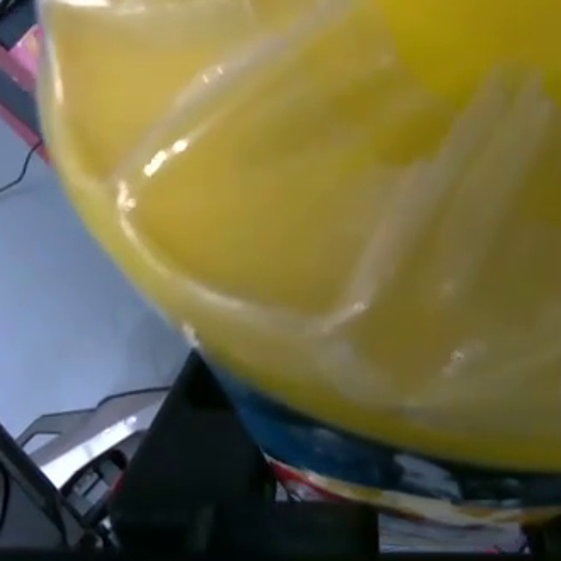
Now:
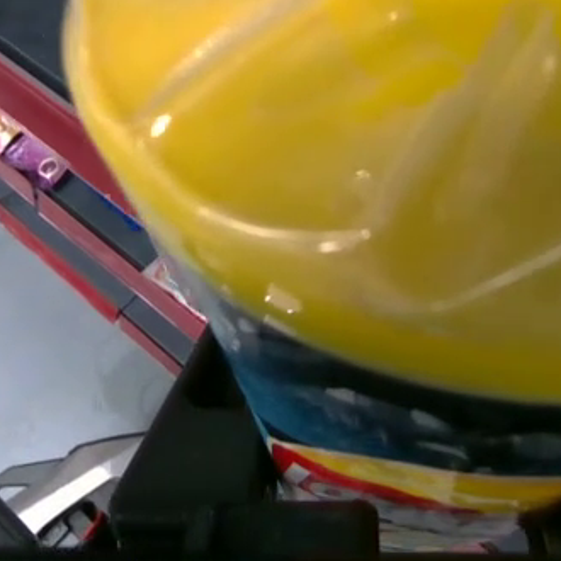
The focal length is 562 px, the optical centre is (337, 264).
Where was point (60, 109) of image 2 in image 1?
hidden
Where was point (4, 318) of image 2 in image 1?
[50, 256]
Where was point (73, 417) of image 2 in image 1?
[118, 352]
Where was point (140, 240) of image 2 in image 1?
hidden
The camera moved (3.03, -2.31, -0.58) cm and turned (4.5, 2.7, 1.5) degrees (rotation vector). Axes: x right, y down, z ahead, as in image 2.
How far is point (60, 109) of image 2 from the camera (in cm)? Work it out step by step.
In image 1: hidden, so can't triangulate
Estimated depth ≈ 32.9 cm
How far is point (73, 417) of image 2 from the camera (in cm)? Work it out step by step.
In image 1: (118, 352)
Lens distortion: small
Without the rotation = (118, 352) rotated by (-4.5, -2.7, -1.5) degrees = (86, 406)
Parallax in x = 86 - 73 = 13 px
Pixels from centre = 86 - 337 = -251 px
Depth = (focal length × move right - pixels from centre × move ahead) / parallax = (562 × 3.03 - (-251) × (-0.58)) / 13 = (1702.86 - 145.58) / 13 = 1557.28 / 13 = 119.8 cm
